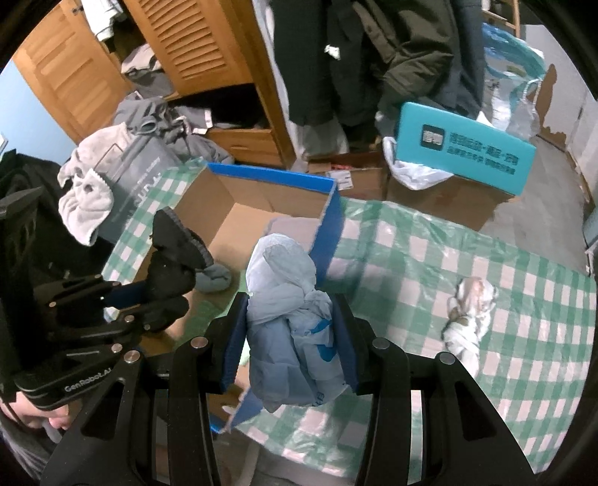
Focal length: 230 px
The green-and-white checked cloth located at 467,269 — depth, in centimeters? Roughly is fine.
27

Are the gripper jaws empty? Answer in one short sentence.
No, they are holding a bundled plastic bag.

Tell me the distance between the camera and point 143,80. Give it in centimeters. Roughly is fine.
73

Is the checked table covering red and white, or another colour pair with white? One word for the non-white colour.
Green

Seen from the camera, which is farther off, point 406,146 or point 291,366?
point 406,146

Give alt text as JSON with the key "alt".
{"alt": "Gripper jaws holding a knotted plastic bag above an open cardboard box in a cluttered room"}

